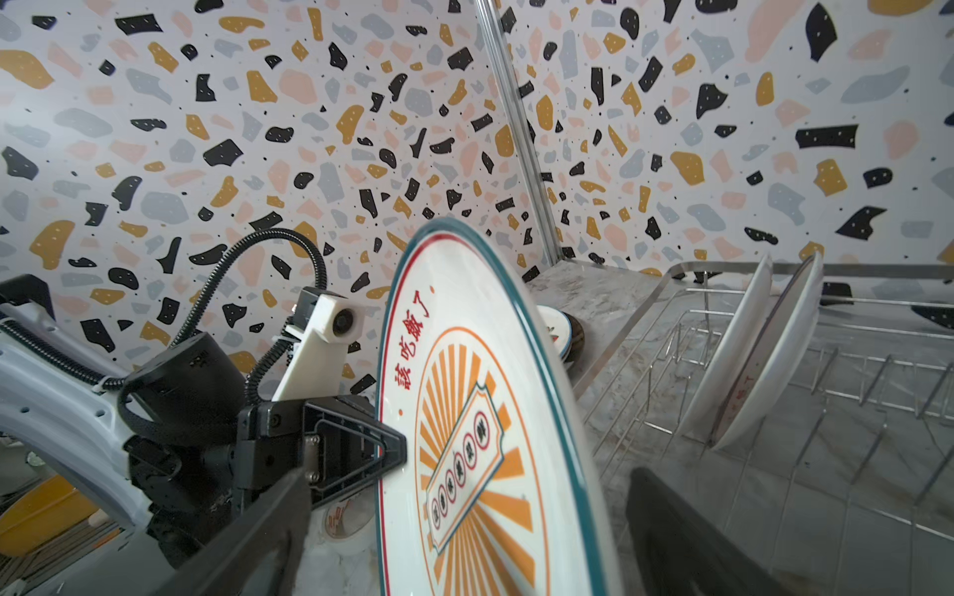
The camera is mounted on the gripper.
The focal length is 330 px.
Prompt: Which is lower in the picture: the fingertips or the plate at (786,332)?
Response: In the picture, the fingertips appear lower than the plate at (786,332).

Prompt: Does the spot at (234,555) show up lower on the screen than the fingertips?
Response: Yes.

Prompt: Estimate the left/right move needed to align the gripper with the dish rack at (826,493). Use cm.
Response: For the dish rack at (826,493): 30.2 centimeters to the right.

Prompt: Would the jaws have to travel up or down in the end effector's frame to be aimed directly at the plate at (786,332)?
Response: To aim directly at the plate at (786,332), the end effector must shift, in its own frame, down.

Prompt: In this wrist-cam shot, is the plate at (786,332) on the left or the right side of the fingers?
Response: From what I can see, right.

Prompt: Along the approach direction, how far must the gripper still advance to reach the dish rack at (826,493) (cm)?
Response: 11.5 centimeters along the approach axis.

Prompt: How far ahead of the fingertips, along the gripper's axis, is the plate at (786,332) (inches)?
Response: 5.1 inches.

